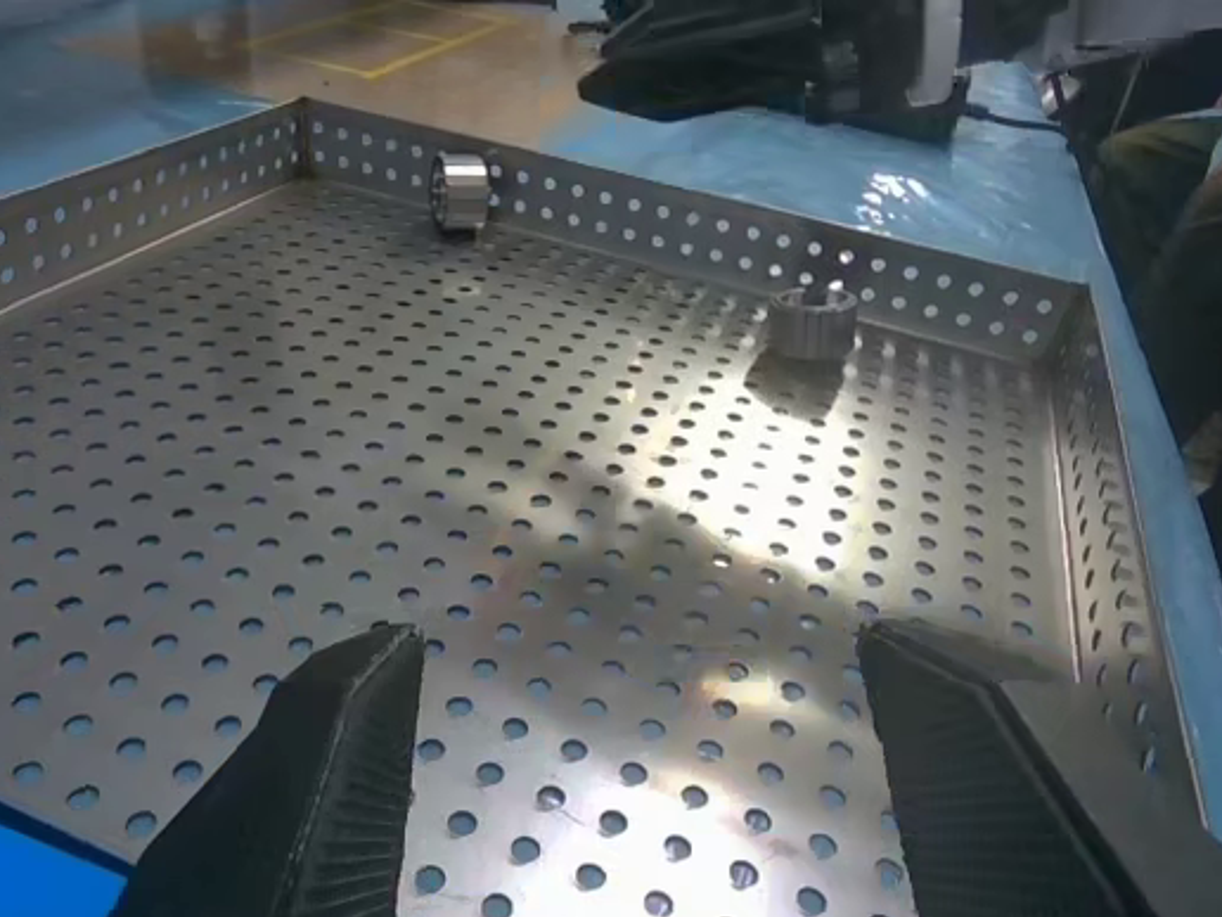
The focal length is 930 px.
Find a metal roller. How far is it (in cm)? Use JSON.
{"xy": [458, 176], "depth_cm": 44.7}
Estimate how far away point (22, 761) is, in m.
0.202
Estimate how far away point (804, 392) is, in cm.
37.9
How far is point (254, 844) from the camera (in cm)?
6.8
